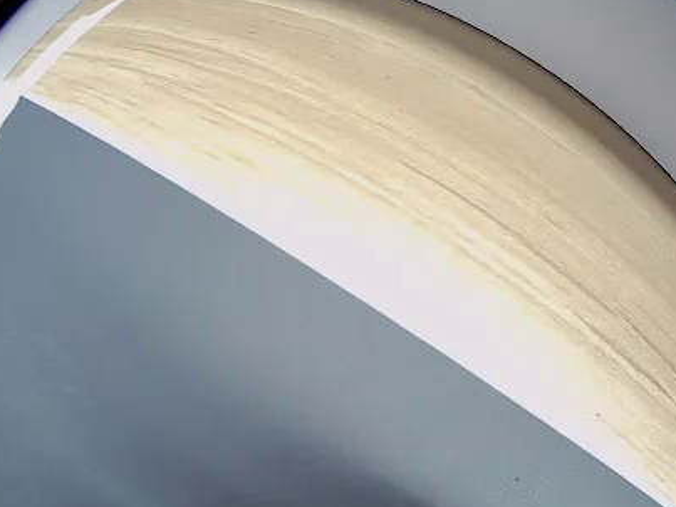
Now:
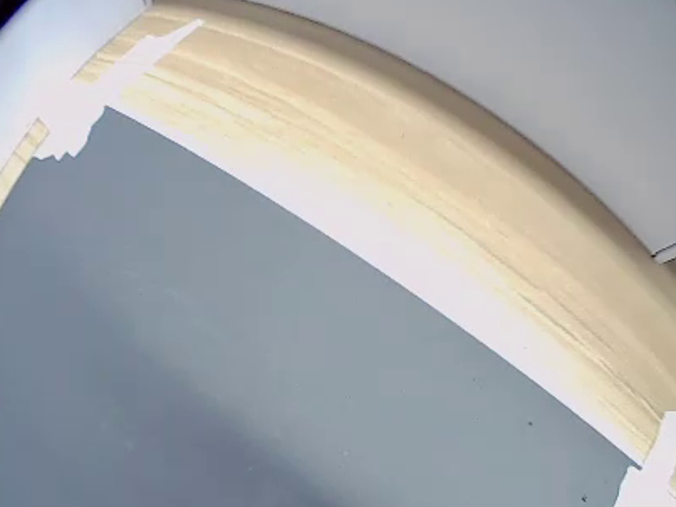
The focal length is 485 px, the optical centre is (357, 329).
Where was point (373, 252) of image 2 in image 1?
[340, 262]
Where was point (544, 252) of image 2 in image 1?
[620, 257]
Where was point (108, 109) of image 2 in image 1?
[22, 101]
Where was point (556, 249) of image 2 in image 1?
[634, 251]
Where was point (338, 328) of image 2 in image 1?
[278, 402]
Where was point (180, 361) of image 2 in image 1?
[57, 443]
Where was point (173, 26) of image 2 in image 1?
[111, 0]
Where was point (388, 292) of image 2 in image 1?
[368, 335]
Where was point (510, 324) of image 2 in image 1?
[578, 380]
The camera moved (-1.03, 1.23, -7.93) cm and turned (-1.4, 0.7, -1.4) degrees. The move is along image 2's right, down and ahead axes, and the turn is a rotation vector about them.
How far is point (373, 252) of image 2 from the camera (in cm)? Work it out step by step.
In image 1: (340, 262)
Lens distortion: small
Without the rotation = (340, 262) rotated by (1.4, -0.7, 1.4) degrees = (336, 249)
Shift in x = 336 - 373 = -37 px
Pixels from centre = 336 - 357 = -21 px
Depth = (focal length × move right - pixels from centre × move ahead) / shift = (485 × (-1.03) - (-21) × (-7.93)) / (-37) = (-499.55 - 166.53) / (-37) = -666.08 / (-37) = 18.0 cm
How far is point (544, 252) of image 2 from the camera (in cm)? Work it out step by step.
In image 1: (620, 257)
Lens distortion: too large to triangulate
Estimated depth ≈ 18.3 cm
